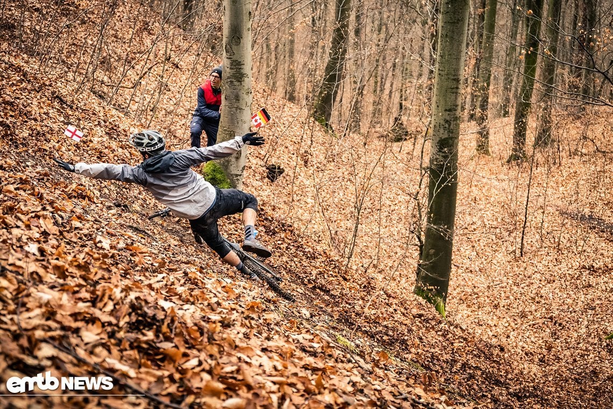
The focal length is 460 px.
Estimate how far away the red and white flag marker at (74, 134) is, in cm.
602.3
